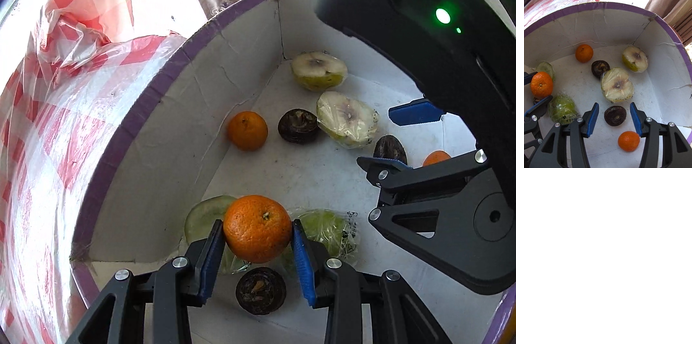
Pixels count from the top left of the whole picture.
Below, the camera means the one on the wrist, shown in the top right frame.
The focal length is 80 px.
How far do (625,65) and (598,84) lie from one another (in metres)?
0.075

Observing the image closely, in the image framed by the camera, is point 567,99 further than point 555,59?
No

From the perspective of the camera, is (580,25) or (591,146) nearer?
(580,25)

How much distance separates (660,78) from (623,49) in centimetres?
11.6

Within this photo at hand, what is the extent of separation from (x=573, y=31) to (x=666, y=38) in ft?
0.567

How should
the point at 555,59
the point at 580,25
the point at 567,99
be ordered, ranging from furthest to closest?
1. the point at 555,59
2. the point at 567,99
3. the point at 580,25

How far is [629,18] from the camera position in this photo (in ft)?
0.347

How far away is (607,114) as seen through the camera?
0.128 meters

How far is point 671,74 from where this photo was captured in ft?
0.411

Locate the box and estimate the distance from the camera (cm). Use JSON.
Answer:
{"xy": [674, 39], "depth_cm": 9.0}

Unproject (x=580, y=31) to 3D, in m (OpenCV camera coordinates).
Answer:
(-0.051, -0.094, 0.115)

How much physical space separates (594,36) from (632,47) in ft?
0.279

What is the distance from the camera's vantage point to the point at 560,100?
0.118 metres

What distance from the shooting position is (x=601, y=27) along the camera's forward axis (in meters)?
0.122

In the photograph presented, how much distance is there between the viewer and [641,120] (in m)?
0.072

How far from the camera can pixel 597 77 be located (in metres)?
0.153

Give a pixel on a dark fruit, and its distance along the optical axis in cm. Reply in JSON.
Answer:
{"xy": [615, 116], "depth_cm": 12.8}

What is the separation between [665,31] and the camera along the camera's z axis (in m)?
0.096

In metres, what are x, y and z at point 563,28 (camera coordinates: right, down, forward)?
(-0.075, -0.090, 0.093)
